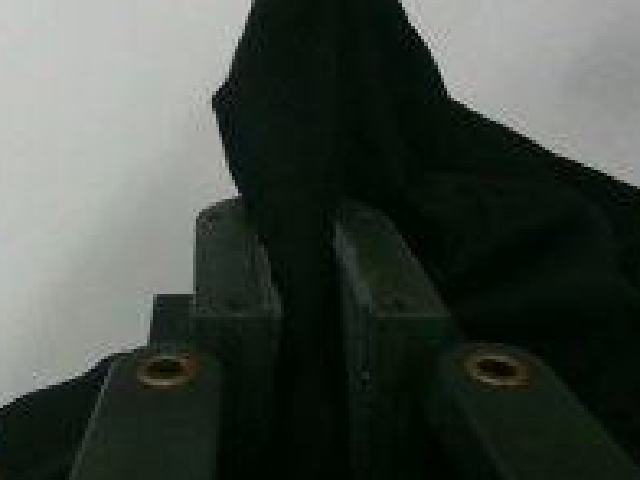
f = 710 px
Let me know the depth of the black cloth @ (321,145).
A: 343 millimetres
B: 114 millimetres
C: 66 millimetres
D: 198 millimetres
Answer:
B
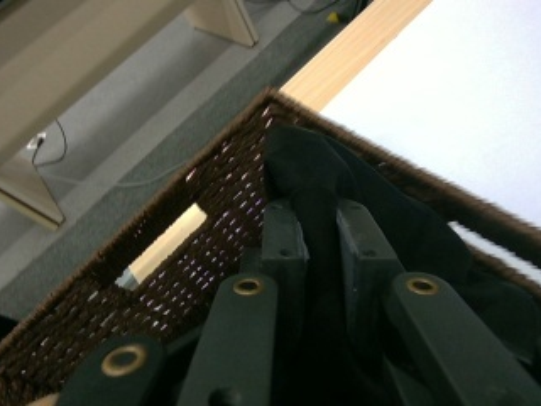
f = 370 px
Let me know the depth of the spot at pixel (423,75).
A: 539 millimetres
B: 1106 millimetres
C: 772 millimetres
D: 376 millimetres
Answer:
D
